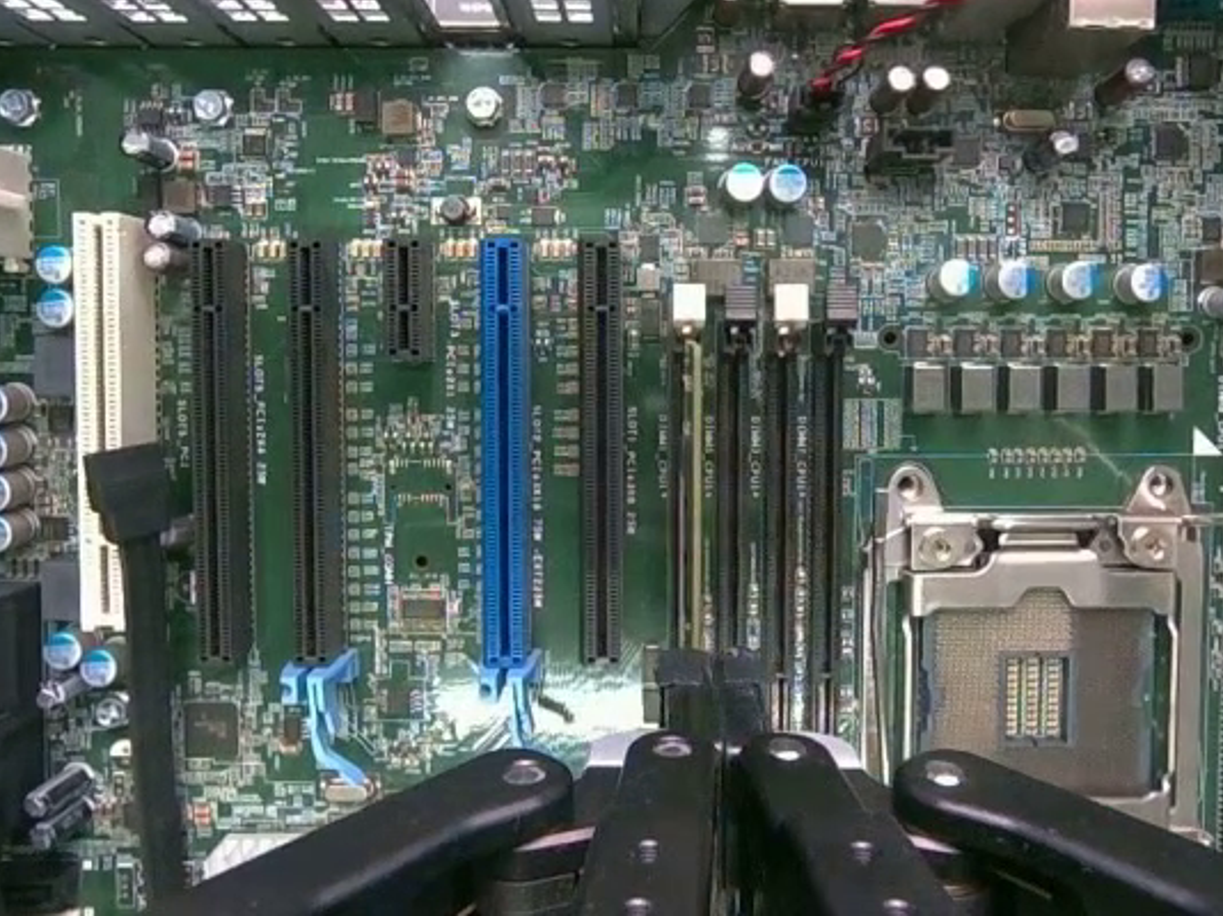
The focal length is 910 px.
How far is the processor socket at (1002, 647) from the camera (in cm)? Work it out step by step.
True size ≈ 7.1 cm
Edges: (887, 646), (1203, 651)
Size in pixels = √((1203 - 887)² + (651 - 646)²) = 316 px
Distance = focal length · true size / size in pixels = 910 · 7.1 / 316 = 20.4 cm
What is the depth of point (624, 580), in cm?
19.7
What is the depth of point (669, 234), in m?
0.195
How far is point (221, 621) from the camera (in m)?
0.191
